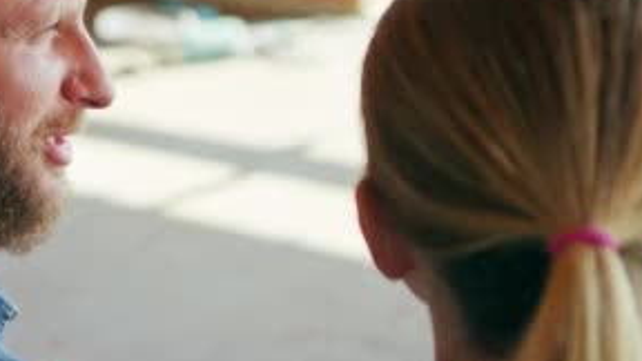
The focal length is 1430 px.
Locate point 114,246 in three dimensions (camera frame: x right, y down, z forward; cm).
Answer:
(-52, 17, 362)

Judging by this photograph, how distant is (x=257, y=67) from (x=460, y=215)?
4197mm

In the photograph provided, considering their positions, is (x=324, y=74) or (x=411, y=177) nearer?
(x=411, y=177)

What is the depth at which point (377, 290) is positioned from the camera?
3.30 m

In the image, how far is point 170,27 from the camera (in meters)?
5.38

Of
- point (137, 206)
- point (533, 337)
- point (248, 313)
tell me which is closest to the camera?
point (533, 337)

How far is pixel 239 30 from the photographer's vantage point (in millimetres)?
5407

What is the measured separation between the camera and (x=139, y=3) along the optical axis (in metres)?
6.27

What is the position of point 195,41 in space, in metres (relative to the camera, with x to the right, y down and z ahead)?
(-0.47, -0.52, 5.29)

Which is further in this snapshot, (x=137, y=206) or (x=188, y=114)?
(x=188, y=114)

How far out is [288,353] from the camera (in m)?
3.01

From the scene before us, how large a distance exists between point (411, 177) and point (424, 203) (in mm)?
21

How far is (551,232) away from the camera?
3.15ft

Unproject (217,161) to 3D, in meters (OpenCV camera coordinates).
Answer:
(-0.30, -0.06, 4.17)

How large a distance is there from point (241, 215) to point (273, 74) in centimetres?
137

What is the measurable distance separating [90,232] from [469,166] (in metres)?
2.83

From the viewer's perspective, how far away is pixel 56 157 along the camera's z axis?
155 cm

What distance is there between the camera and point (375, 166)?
1060 mm

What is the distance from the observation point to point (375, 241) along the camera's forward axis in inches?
44.3

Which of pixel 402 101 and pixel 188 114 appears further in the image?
pixel 188 114

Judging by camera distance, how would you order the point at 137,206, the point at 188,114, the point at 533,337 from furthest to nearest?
the point at 188,114 > the point at 137,206 > the point at 533,337

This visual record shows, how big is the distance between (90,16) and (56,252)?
8.66 ft

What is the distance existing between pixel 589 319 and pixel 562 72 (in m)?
0.16
